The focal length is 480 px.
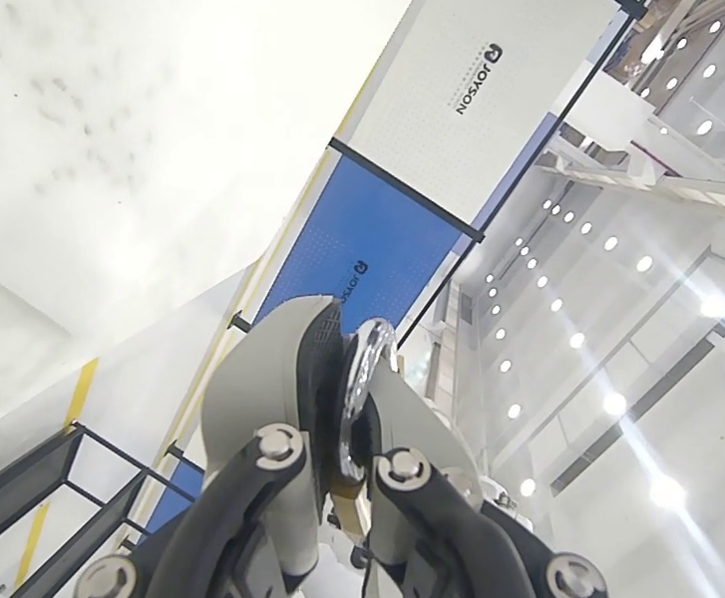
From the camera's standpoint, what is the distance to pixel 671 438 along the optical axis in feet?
25.554

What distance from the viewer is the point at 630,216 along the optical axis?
10098 millimetres

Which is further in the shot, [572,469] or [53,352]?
[572,469]

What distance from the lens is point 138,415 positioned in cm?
304.6

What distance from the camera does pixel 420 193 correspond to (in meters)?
3.082

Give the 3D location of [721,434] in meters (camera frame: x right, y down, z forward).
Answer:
(5.614, 2.086, 7.162)

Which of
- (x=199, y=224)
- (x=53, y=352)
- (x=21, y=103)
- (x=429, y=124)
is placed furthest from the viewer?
(x=429, y=124)

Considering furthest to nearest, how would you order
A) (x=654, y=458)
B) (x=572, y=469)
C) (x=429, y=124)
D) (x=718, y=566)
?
(x=572, y=469), (x=654, y=458), (x=718, y=566), (x=429, y=124)

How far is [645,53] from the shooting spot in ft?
35.649

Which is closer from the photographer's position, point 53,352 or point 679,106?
point 53,352

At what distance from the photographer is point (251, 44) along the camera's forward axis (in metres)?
0.308

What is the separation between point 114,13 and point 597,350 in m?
10.257

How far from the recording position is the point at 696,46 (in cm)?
1046.5

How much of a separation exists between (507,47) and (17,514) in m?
3.372

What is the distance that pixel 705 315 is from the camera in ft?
26.854

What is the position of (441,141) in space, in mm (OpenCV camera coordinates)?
(470, -939, 2960)

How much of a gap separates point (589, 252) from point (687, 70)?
4462 mm

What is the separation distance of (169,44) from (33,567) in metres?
3.361

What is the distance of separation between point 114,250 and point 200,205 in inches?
3.90

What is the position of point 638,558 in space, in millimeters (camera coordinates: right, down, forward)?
(4422, 4118, 7127)

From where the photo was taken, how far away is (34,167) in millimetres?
203

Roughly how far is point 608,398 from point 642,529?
91.71 inches
